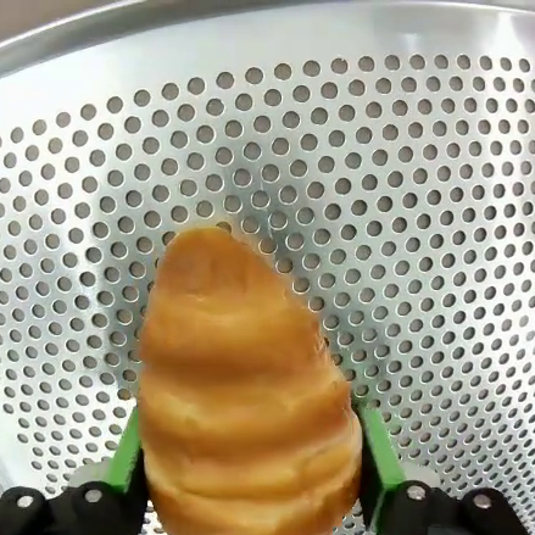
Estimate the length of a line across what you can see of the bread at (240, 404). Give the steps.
Real size ≈ 5.3 cm
Edge pixels: (140, 419), (347, 390)
Apparent size = √((347 - 140)² + (419 - 390)²) = 209 px
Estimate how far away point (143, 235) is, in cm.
12.5
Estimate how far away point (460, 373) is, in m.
0.147
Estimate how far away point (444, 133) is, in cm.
11.9
